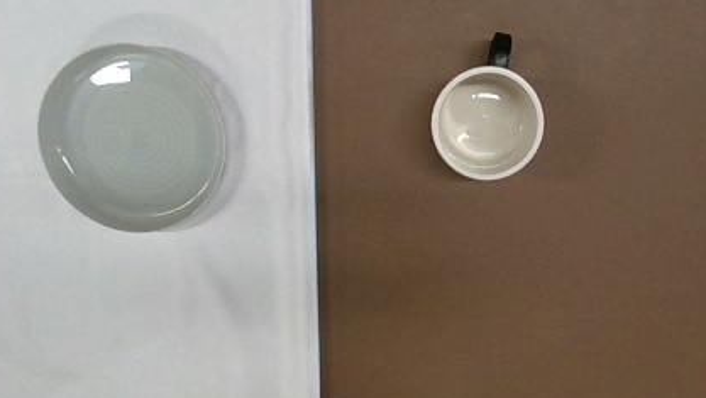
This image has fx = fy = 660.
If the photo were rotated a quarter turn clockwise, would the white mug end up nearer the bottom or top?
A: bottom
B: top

A

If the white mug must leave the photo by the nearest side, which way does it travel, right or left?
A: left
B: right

B

